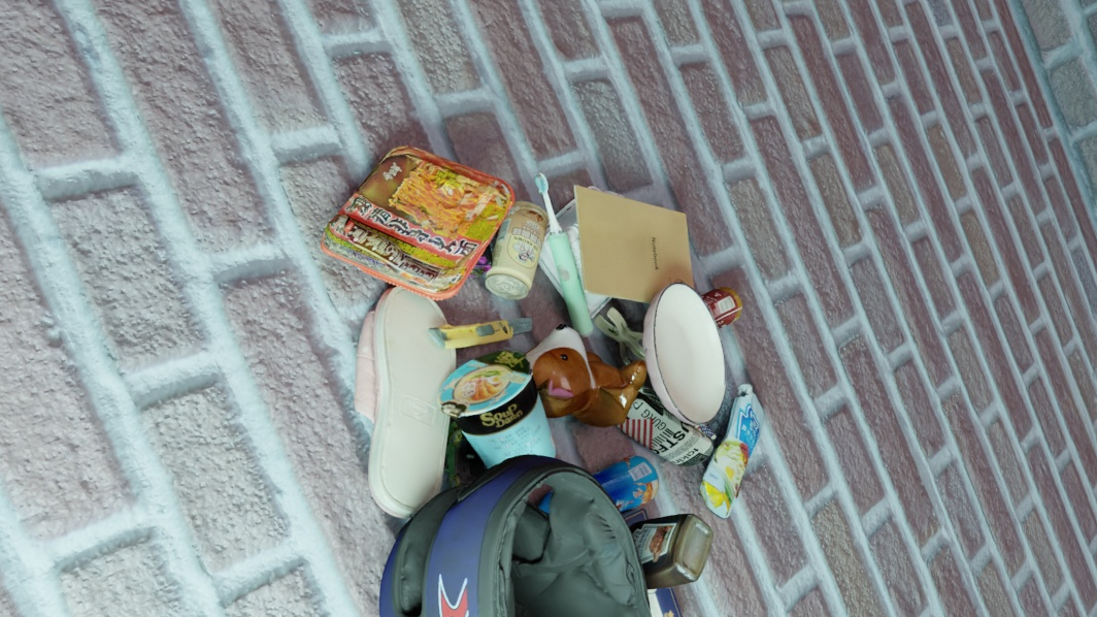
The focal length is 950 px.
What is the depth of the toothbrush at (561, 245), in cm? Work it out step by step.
Edge pixels: (542, 174), (583, 337)
Physical size parallel to the image plane: about 21.4 cm
Apparent size = sqrt((583 - 542)^2 + (337 - 174)^2) = 168 px
Depth = focal length * physical size / apparent size = 950 * 21.4 / 168 = 121.0 cm
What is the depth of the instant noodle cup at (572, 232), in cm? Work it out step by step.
Edge pixels: (590, 187), (600, 310)
Physical size parallel to the image plane: about 16.7 cm
Apparent size = sqrt((600 - 590)^2 + (310 - 187)^2) = 123 px
Depth = focal length * physical size / apparent size = 950 * 16.7 / 123 = 129.0 cm
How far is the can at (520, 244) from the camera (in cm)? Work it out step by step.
Edge pixels: (529, 201), (502, 298)
Physical size parallel to the image plane: about 12.6 cm
Apparent size = sqrt((529 - 502)^2 + (298 - 201)^2) = 101 px
Depth = focal length * physical size / apparent size = 950 * 12.6 / 101 = 118.5 cm
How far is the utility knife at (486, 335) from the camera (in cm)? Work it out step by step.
Edge pixels: (430, 338), (532, 329)
Physical size parallel to the image plane: about 12.2 cm
Apparent size = sqrt((532 - 430)^2 + (338 - 329)^2) = 102 px
Depth = focal length * physical size / apparent size = 950 * 12.2 / 102 = 113.6 cm
